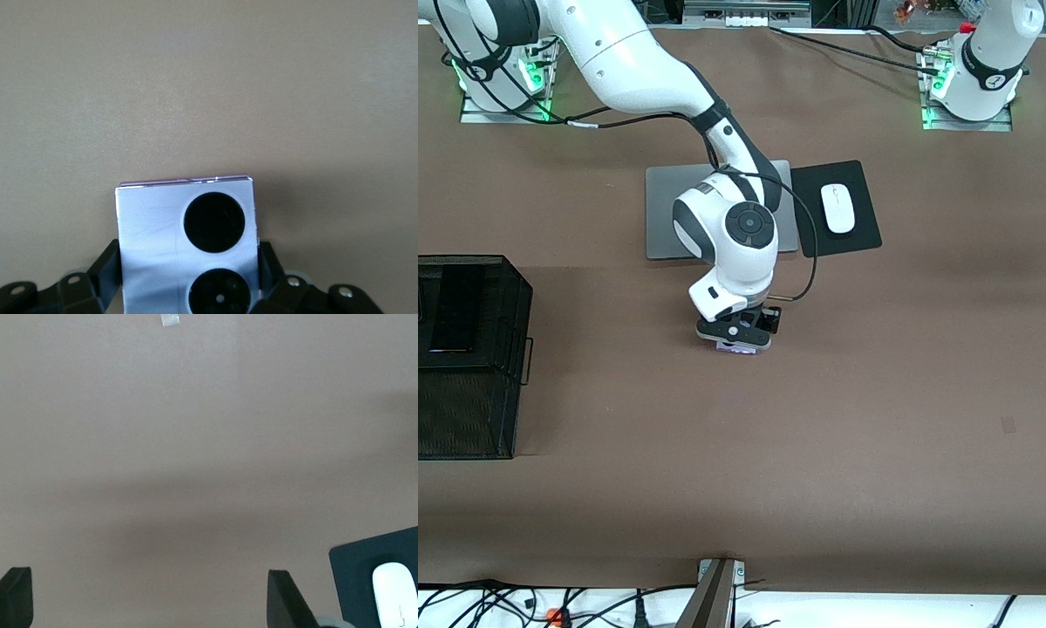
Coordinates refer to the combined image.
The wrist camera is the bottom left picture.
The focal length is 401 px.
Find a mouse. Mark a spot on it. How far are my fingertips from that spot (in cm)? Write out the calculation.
Where the fingertips would meet: pixel (151, 578), depth ≈ 16.4 cm
Mouse: pixel (395, 597), depth ≈ 57.2 cm
Forward = object depth − fingertip depth = 57.2 − 16.4 = 40.8 cm
Right of the fingertips ≈ 32.8 cm
Down from the fingertips ≈ 18.4 cm
Straight-line distance = √(forward² + right² + down²) = √(40.8² + 32.8² + 18.4²) = 55.5 cm
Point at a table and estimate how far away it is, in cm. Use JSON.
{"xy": [147, 589], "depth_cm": 59.3}
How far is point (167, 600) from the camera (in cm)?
59.4
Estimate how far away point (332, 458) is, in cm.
57.2
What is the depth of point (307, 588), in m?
0.591
